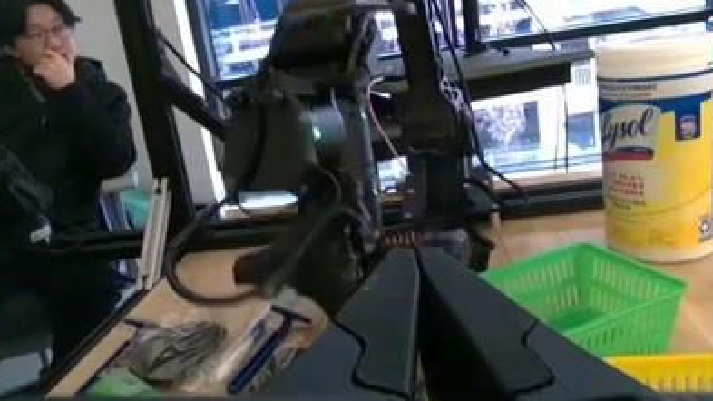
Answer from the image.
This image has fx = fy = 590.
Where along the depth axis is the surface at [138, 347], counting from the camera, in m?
0.535 metres
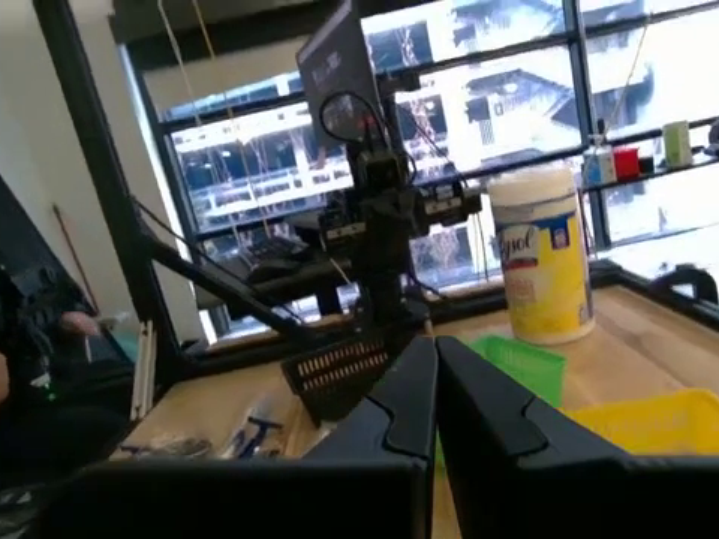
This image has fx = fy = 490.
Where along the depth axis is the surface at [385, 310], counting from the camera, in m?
0.755 metres
